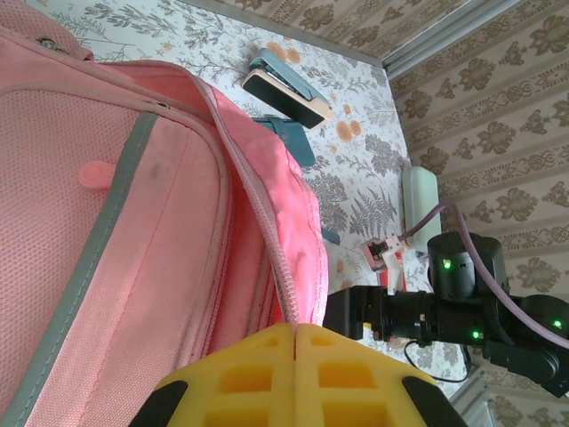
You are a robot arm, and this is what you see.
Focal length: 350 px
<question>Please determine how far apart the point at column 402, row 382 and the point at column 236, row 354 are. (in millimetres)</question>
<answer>34 mm.</answer>
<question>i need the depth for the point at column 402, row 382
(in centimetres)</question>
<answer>6.2 cm.</answer>
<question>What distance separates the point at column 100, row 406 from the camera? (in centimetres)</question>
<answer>13.2 cm.</answer>
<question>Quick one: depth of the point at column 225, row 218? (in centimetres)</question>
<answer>17.2 cm.</answer>
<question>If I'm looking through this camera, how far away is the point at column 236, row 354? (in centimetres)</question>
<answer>7.4 cm.</answer>
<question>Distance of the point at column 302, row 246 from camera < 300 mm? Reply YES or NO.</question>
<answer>YES.</answer>
